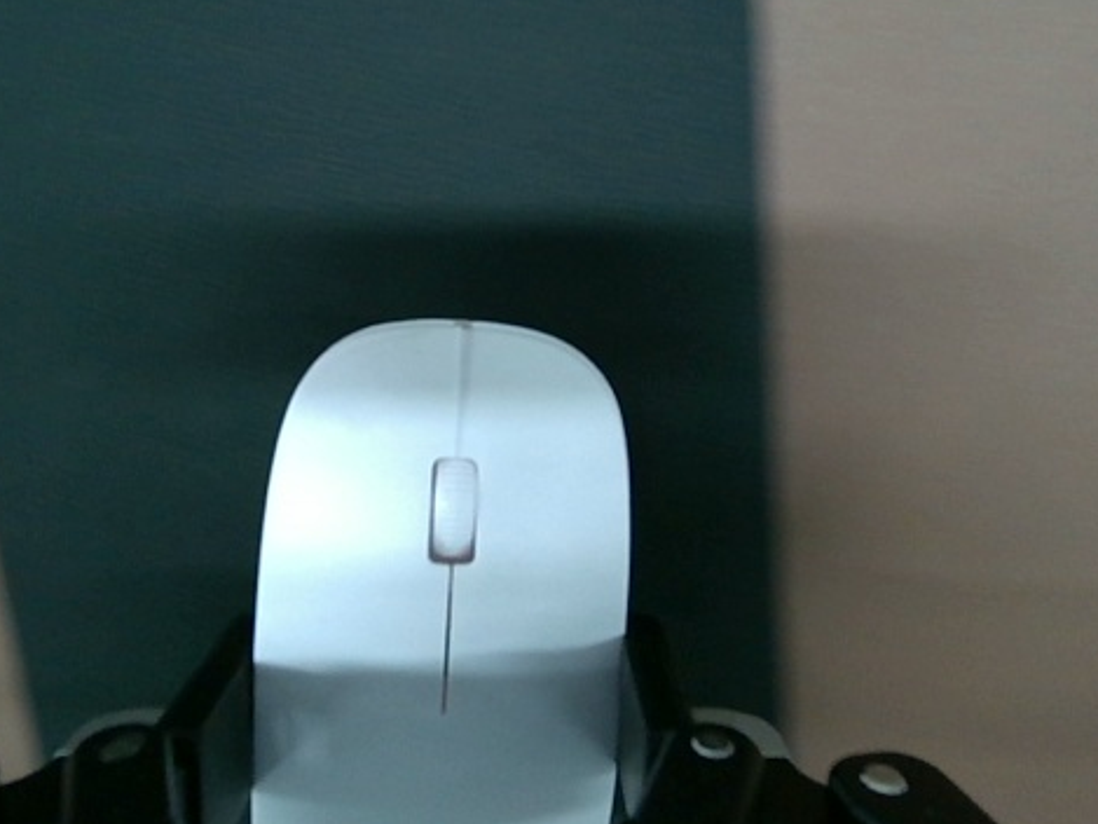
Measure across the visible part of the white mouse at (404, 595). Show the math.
Actual size ~ 5.4 cm
Edges: (259, 592), (626, 600)
Size in pixels = sqrt((626 - 259)**2 + (600 - 592)**2) = 367 px
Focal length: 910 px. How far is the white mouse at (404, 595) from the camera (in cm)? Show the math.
Distance from the camera = focal length * actual size / size in pixels = 910 * 5.4 / 367 = 13.4 cm
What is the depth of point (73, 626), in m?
0.192
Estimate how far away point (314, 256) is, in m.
0.175
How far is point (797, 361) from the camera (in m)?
0.176
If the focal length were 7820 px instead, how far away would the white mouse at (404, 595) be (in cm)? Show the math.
Distance from the camera = focal length * actual size / size in pixels = 7820 * 5.4 / 367 = 115.1 cm
